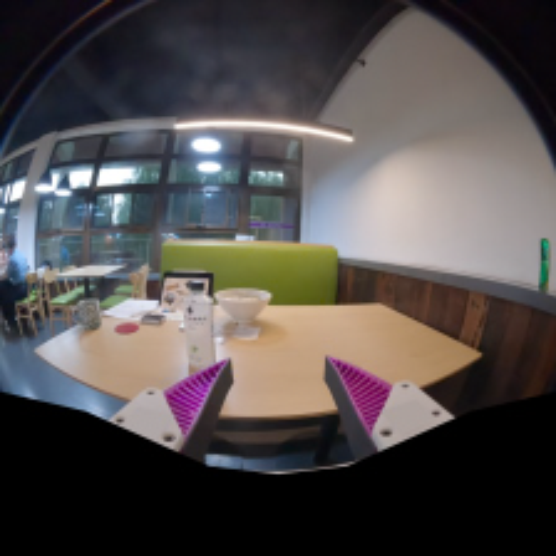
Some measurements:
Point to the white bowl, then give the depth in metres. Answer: (244, 309), 0.689 m
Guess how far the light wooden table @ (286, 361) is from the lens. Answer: 0.505 m
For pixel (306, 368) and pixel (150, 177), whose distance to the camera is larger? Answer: Pixel (150, 177)
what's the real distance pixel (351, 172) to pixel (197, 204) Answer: 2.284 m
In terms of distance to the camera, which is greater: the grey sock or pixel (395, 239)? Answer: No grey sock visible
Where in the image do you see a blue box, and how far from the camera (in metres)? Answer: Can't see any blue box
